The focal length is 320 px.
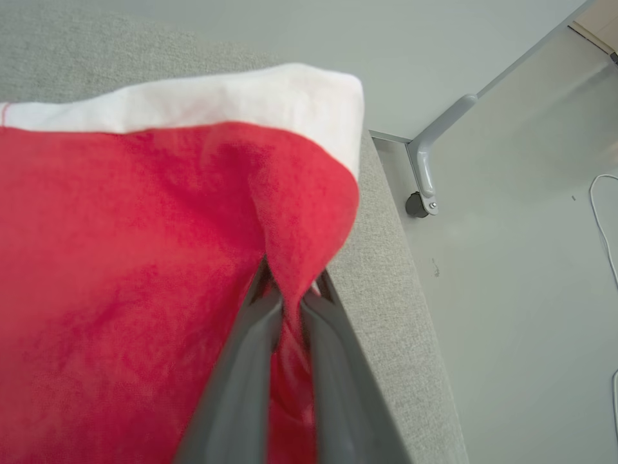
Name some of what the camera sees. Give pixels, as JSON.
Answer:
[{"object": "garment", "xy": [80, 270]}, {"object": "wheeled metal leg", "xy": [423, 167]}]

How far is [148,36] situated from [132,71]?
0.143 feet

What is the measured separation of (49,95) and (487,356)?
70.6 cm

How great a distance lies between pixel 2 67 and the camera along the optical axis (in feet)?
0.469

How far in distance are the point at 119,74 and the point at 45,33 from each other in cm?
4.7

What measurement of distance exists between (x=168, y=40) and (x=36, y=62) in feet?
0.295

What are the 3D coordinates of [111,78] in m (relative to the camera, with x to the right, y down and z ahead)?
(-0.116, -0.090, 0.173)

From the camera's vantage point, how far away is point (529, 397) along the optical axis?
604mm

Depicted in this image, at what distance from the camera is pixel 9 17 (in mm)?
159

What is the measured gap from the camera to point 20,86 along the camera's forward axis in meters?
0.144

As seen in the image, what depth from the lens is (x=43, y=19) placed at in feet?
0.556

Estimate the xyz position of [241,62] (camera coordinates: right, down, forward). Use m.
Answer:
(-0.054, -0.135, 0.247)

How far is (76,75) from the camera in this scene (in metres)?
0.163

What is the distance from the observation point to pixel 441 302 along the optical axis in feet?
1.979

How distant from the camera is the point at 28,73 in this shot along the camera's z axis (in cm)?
14.9
